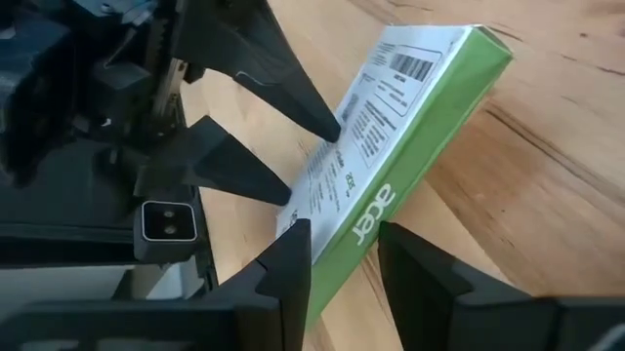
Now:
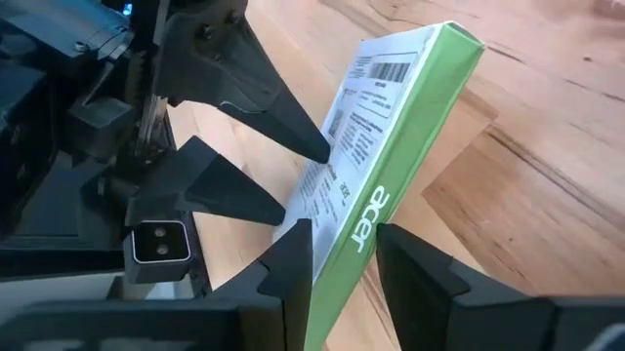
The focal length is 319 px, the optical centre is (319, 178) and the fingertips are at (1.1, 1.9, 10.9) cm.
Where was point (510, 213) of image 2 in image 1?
[503, 185]
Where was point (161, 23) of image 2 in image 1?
out of view
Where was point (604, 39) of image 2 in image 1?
[601, 14]
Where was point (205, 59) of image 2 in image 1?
[224, 25]
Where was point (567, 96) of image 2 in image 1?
[563, 71]
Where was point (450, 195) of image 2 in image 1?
[447, 171]
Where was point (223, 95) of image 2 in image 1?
[240, 64]
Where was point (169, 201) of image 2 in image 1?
[178, 175]
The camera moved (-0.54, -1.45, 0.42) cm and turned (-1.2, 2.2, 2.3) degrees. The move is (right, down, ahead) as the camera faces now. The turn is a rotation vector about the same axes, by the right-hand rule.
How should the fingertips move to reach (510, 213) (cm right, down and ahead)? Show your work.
Match in image 1: (503, 185)
Lens distortion: small
Without the rotation = (503, 185) rotated by (1.2, -2.2, -2.3) degrees = (487, 171)
Disparity in y = 171 - 213 = -42 px
Pixels from centre = 171 - 178 = -7 px
Depth = (focal length × move down - pixels from centre × move ahead) / disparity = (319 × (-1.45) - (-7) × 0.42) / (-42) = (-462.55 - (-2.94)) / (-42) = -459.61 / (-42) = 10.9 cm
Right of the camera = (x - centre x) × depth / focal length = (510 - 319) × 10.9 / 319 = 6.5 cm
Down from the camera = (y - centre y) × depth / focal length = (213 - 178) × 10.9 / 319 = 1.2 cm
Offset = (right, down, depth) - fingertips = (6.5, 1.2, 10.9) - (1.1, 1.9, 10.9) = (5.4, -0.7, 0.0) cm
If I closed now, would that point be between the fingertips? no
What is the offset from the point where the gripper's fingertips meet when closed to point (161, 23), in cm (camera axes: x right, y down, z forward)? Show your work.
Match in image 1: out of view, so can't triangulate
Estimated depth ≈ 10.0 cm
Right of the camera = (x - centre x) × depth / focal length = (161 - 319) × 10.0 / 319 = -5.0 cm
Down from the camera = (y - centre y) × depth / focal length = (23 - 178) × 10.0 / 319 = -4.9 cm
Offset = (right, down, depth) - fingertips = (-5.0, -4.9, 10.0) - (1.1, 1.9, 10.9) = (-6.1, -6.8, -0.9) cm
If I closed now, would that point be between the fingertips? no
